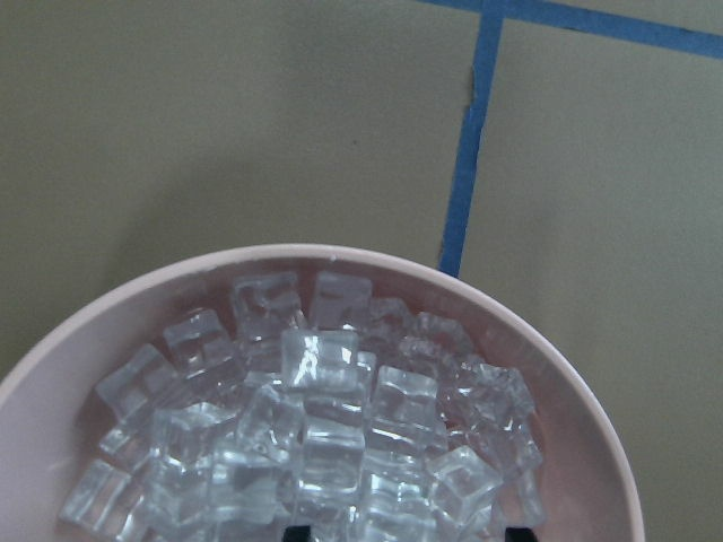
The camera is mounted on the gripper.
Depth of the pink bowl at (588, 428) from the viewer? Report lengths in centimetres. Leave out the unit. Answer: 15.4
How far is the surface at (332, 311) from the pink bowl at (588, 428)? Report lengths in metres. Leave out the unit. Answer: 0.088
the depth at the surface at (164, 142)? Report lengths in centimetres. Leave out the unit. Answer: 22.7
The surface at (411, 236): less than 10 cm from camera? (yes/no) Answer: No.
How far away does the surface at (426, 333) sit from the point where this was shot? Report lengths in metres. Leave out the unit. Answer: 0.188
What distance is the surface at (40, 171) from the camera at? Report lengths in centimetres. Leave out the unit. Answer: 22.5
